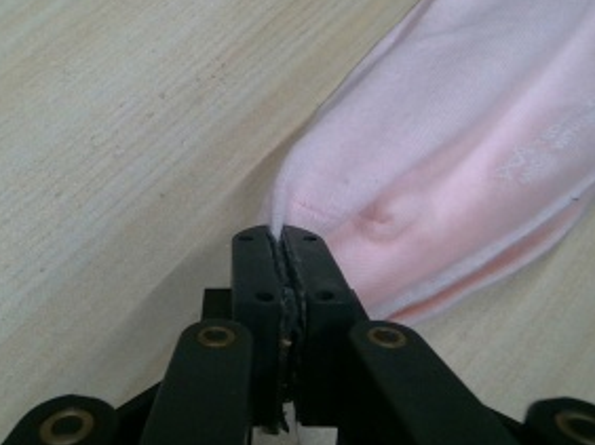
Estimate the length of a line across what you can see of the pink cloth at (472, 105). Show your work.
Physical span ~ 7.8 cm
Edges: (393, 32), (583, 208)
Apparent span = sqrt((583 - 393)**2 + (208 - 32)**2) = 259 px
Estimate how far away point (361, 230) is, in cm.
10.2
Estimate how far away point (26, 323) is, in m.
0.107
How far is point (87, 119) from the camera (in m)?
0.122
